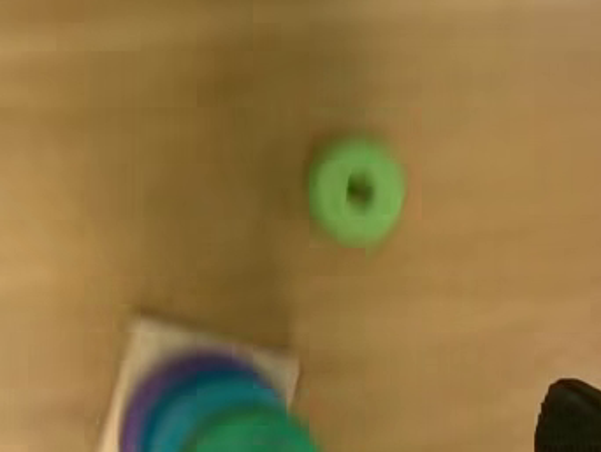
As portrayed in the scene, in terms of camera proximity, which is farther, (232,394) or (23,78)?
(23,78)

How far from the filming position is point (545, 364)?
0.425 m

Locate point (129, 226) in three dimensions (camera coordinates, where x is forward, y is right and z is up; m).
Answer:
(0.327, -0.083, 0.000)

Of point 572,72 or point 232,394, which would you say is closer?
point 232,394

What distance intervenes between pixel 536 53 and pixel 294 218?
0.624 ft

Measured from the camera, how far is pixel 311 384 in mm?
364

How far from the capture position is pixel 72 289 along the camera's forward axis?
31.5 cm

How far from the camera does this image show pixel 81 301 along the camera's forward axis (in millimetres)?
317

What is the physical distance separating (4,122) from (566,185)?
32.6cm

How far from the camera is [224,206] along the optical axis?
34.8cm

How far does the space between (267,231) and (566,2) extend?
246 millimetres

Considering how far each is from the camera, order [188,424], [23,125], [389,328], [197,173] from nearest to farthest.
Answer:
[188,424]
[23,125]
[197,173]
[389,328]

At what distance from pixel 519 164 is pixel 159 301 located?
0.228 m

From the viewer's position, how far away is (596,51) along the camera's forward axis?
17.80 inches

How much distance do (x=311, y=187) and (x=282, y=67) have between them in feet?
0.220

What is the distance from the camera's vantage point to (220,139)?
348 mm

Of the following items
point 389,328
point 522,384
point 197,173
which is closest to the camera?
point 197,173

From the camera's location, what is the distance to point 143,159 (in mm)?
331

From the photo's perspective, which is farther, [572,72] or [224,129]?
[572,72]

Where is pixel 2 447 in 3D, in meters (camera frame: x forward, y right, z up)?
(0.300, -0.134, -0.101)

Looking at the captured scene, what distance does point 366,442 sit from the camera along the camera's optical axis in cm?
37.5

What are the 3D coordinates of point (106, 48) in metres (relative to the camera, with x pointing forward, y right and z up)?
(0.325, -0.095, 0.087)

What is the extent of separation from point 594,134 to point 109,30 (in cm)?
30.2
